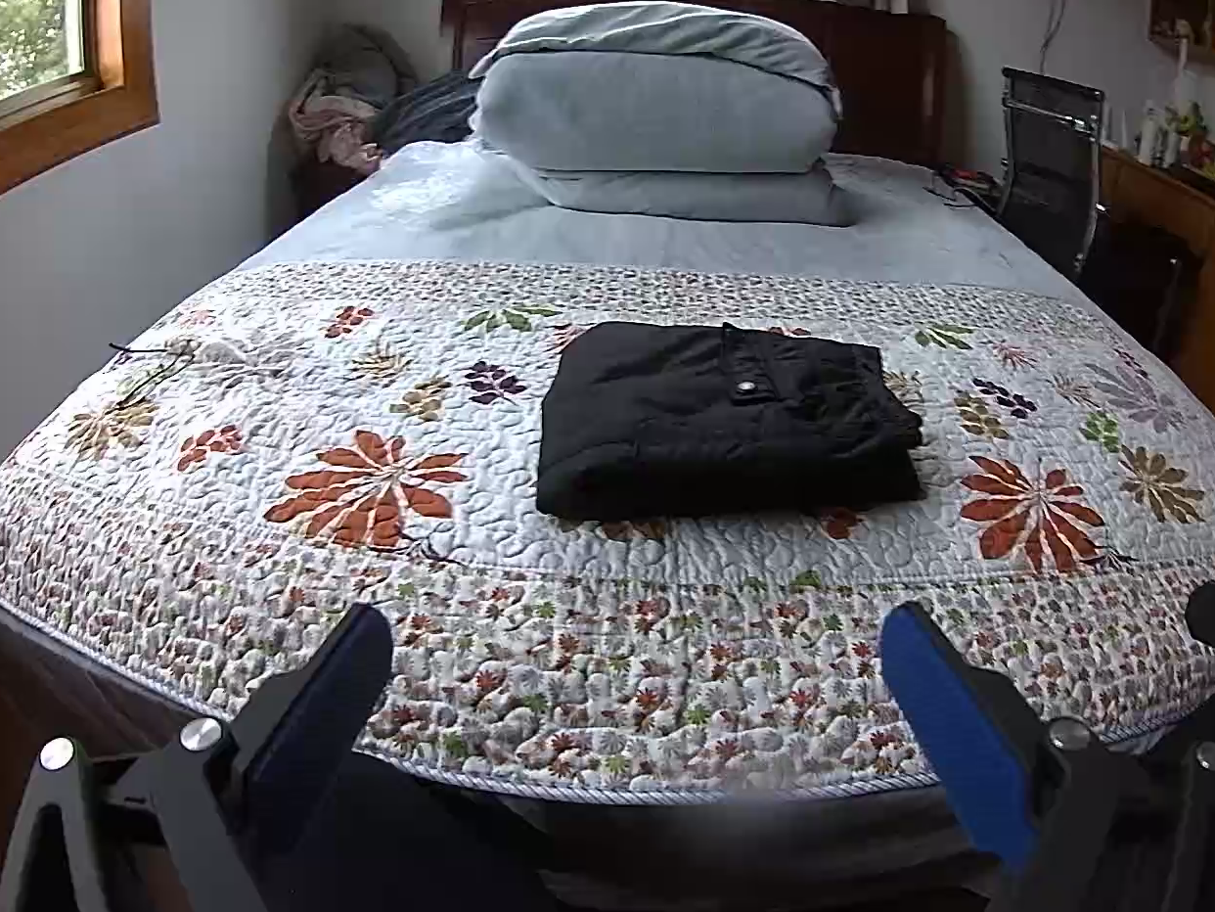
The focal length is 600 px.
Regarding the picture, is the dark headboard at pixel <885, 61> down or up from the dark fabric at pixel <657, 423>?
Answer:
Up
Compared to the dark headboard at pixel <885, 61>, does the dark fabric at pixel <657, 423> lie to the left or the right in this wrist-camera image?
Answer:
Left
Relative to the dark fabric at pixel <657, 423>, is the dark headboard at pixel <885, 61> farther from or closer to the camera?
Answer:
Farther
